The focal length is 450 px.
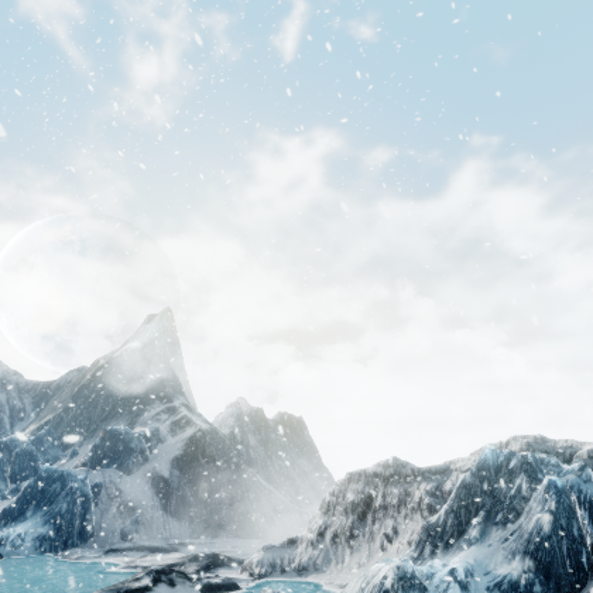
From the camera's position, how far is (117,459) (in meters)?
41.6

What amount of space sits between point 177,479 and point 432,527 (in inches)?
1177

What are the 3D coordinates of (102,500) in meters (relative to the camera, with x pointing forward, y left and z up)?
(36.25, 16.50, -17.45)

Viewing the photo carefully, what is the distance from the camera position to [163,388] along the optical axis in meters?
58.7

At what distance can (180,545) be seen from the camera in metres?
30.6

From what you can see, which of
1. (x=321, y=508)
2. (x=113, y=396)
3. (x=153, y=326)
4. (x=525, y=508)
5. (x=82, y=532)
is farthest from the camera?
(x=153, y=326)

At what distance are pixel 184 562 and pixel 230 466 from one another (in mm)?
23674

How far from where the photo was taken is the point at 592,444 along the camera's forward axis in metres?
20.8

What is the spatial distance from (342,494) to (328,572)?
4.52m

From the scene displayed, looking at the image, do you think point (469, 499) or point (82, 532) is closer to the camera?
point (469, 499)

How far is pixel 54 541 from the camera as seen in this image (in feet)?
96.7

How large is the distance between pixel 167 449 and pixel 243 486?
8832 millimetres

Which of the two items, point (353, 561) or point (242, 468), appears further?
point (242, 468)

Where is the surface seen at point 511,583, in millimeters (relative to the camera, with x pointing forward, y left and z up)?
(13292, -6135, -8402)

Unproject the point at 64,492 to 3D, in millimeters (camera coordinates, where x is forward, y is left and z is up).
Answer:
(33417, 18274, -15521)

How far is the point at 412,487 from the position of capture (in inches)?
881

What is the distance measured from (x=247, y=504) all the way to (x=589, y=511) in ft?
106

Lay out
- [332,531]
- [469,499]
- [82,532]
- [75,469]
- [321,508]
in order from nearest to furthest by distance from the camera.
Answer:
[469,499], [332,531], [321,508], [82,532], [75,469]

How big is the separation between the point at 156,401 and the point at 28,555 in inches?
1152

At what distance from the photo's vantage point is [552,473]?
1798 cm

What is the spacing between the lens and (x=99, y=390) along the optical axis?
194ft

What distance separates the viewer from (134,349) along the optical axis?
224 feet

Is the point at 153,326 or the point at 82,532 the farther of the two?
the point at 153,326
